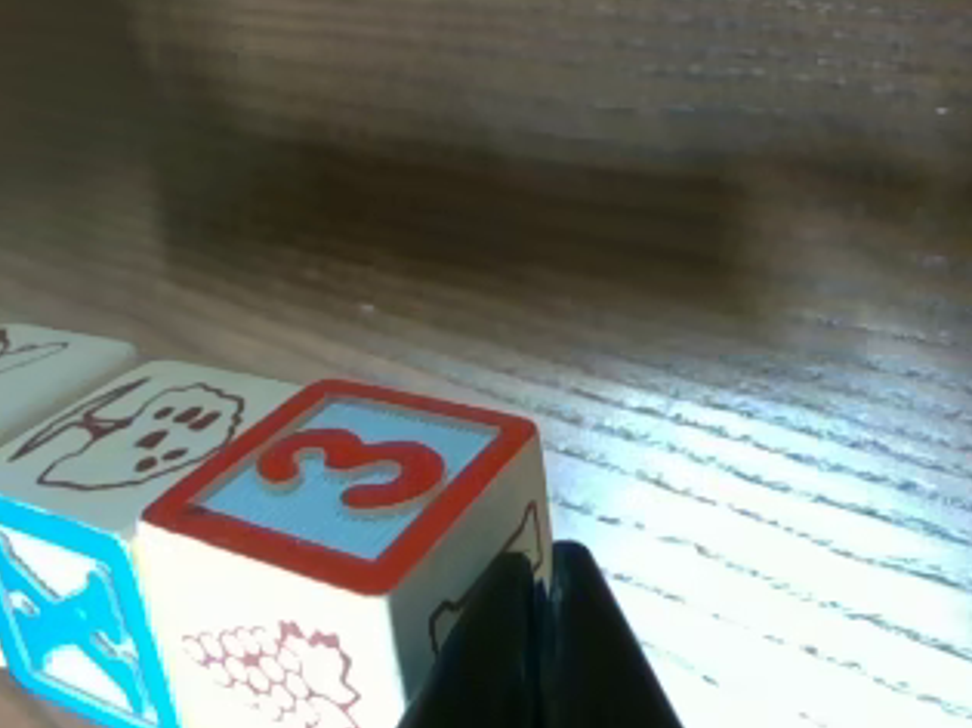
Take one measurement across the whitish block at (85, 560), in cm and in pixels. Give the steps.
Real size ≈ 4.0 cm
Edges: (47, 697), (140, 368)
Apparent size = sqrt((140 - 47)^2 + (697 - 368)^2) = 342 px
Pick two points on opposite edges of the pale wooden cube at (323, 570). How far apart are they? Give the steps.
Real size ≈ 4.4 cm
Edges: (185, 714), (478, 409)
Apparent size = sqrt((478 - 185)^2 + (714 - 409)^2) = 423 px
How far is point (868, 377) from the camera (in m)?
0.138
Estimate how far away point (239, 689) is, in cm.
9.8
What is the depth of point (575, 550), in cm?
9.0
